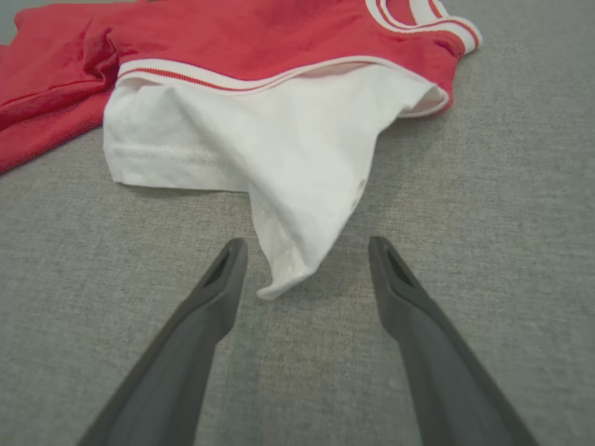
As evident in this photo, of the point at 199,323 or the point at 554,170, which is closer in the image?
the point at 199,323

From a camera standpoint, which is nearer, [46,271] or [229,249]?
[229,249]

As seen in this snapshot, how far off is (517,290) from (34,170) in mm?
234

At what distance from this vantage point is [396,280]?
0.283 feet

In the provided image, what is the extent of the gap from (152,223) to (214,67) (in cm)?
8.3

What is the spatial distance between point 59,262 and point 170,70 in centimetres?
10.0

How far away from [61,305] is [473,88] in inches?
8.39

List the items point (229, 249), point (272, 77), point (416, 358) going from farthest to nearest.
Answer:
point (272, 77)
point (229, 249)
point (416, 358)

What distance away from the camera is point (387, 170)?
134 mm

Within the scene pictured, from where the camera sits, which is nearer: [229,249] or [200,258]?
[229,249]

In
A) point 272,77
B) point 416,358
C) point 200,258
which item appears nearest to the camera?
point 416,358

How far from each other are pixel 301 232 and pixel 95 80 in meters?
0.159

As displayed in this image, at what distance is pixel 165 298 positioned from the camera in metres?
0.115

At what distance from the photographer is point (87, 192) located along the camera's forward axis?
149 millimetres

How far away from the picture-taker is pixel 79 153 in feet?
0.543

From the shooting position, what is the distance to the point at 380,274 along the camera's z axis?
0.299ft

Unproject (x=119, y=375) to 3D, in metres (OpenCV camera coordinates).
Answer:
(-0.062, 0.053, 0.103)

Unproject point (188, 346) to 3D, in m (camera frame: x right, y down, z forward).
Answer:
(-0.025, 0.028, 0.069)

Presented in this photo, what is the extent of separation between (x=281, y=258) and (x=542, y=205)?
10.1 cm

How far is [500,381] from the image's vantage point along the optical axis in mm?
89

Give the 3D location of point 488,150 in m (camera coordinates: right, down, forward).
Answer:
(0.083, -0.031, 0.132)

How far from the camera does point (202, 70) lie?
0.479 ft

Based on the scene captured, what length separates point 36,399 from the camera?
102 millimetres
